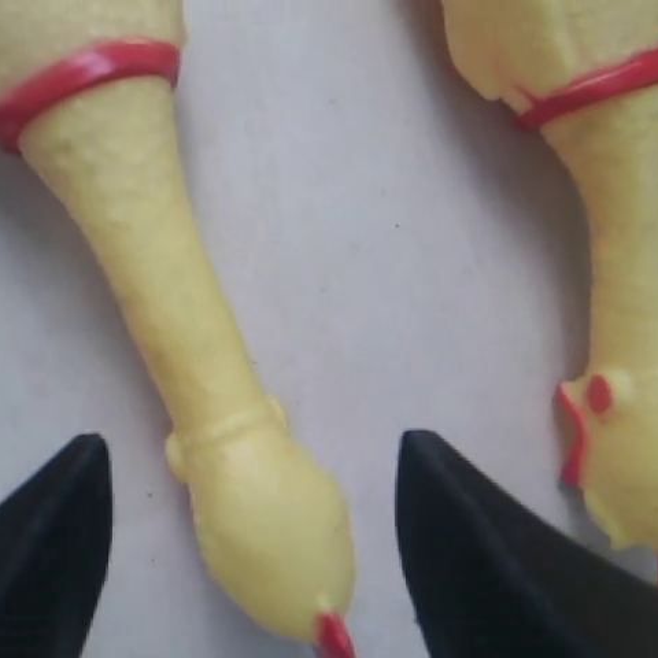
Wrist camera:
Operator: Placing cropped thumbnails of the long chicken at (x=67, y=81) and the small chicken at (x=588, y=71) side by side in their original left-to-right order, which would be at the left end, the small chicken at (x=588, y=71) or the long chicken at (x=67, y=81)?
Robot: The long chicken.
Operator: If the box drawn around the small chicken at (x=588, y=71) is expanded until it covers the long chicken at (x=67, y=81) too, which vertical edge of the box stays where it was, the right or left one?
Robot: Right.
